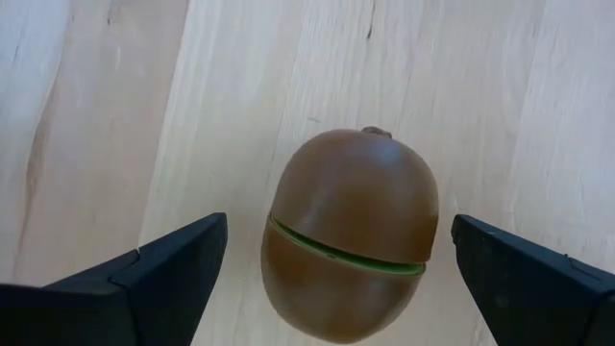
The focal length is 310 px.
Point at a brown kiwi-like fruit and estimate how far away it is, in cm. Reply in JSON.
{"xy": [349, 234], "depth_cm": 8.1}
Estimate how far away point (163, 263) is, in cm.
7.1
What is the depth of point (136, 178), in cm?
12.3
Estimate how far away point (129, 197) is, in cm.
12.3
